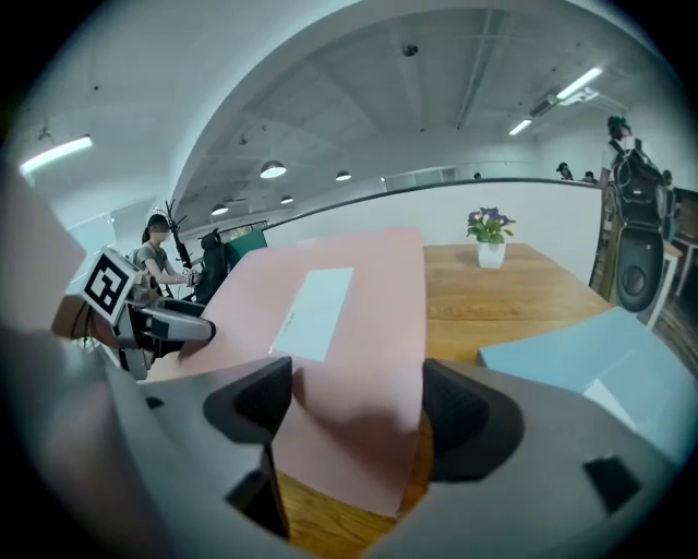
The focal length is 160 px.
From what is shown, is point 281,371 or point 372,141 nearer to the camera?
point 281,371

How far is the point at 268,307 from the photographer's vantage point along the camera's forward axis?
129mm

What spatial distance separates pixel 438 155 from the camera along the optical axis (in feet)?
13.519

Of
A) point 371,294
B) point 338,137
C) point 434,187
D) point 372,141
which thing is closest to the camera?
point 371,294

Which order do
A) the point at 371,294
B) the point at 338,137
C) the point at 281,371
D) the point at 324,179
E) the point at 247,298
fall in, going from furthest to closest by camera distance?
1. the point at 324,179
2. the point at 338,137
3. the point at 247,298
4. the point at 371,294
5. the point at 281,371

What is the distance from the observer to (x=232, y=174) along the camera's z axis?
3.487 m

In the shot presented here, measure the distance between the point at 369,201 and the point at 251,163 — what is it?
490.3 centimetres

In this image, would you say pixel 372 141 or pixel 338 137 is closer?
pixel 338 137

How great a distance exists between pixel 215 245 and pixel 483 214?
5.954 feet

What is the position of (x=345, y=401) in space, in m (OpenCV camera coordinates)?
(-0.006, 0.067, 0.077)

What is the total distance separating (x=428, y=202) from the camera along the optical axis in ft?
1.844

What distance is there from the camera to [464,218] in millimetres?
532

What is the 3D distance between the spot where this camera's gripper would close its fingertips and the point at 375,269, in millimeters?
65

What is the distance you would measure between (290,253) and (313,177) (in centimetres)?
678.5

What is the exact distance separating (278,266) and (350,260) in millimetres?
77

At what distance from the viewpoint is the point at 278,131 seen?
9.025 ft

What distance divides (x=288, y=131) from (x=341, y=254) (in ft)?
15.144

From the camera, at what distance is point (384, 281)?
115 millimetres

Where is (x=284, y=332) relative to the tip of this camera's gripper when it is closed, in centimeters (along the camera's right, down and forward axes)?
(-4.5, -1.3, 0.5)

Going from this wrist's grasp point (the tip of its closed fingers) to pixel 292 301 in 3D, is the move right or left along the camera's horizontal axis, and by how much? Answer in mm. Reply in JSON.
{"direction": "left", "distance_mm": 43}

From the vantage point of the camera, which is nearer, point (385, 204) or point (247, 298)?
point (247, 298)

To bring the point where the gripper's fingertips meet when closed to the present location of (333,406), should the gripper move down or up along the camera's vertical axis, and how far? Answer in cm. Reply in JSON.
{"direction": "down", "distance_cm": 1.8}

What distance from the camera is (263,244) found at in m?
1.026

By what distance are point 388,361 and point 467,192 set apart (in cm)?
66.0

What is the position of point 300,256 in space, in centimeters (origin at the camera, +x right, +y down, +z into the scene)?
(-5.4, -2.1, 15.6)

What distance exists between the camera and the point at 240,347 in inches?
4.47

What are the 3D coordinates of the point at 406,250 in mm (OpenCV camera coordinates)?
(40, -22, 126)
